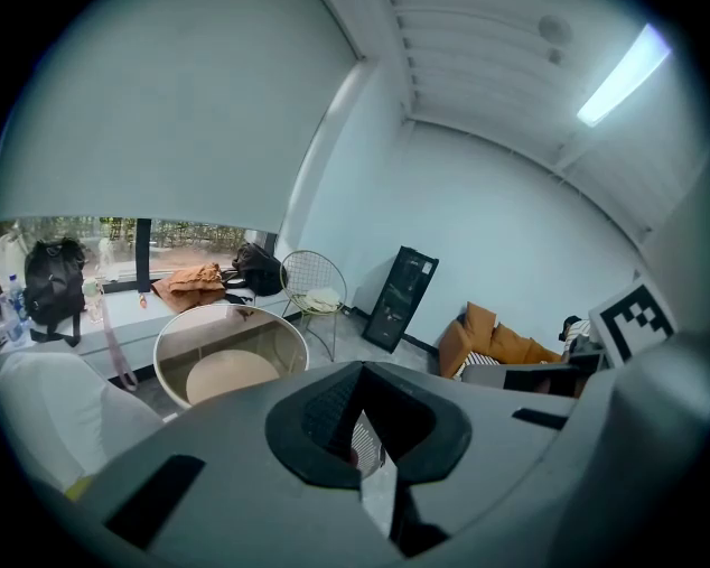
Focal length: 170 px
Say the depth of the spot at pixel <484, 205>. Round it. Approx. 1.5 meters
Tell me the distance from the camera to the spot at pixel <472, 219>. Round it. Approx. 1.6 meters
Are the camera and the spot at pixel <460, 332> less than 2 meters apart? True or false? True
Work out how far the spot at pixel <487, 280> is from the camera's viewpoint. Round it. Approx. 1.6 meters
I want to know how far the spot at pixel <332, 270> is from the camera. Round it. Approx. 1.6 meters
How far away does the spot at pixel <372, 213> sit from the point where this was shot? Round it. Approx. 2.0 meters
